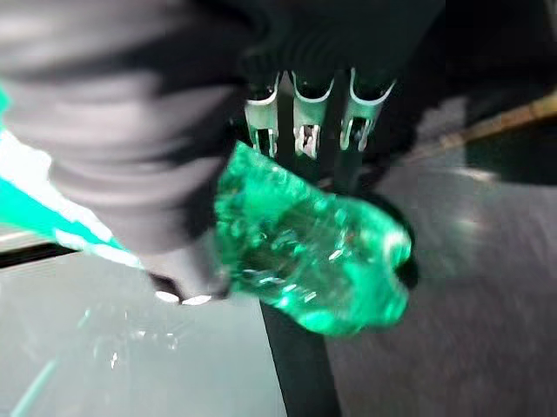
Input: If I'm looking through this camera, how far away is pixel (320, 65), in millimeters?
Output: I'd estimate 74 millimeters.
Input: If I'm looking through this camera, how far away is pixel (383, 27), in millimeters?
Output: I'd estimate 64 millimeters.
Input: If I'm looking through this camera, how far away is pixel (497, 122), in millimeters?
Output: I'd estimate 146 millimeters.
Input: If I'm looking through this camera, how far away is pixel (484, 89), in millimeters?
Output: I'd estimate 150 millimeters.
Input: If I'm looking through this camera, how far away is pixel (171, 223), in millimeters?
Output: I'd estimate 67 millimeters.
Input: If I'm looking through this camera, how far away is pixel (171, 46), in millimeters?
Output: I'd estimate 40 millimeters.
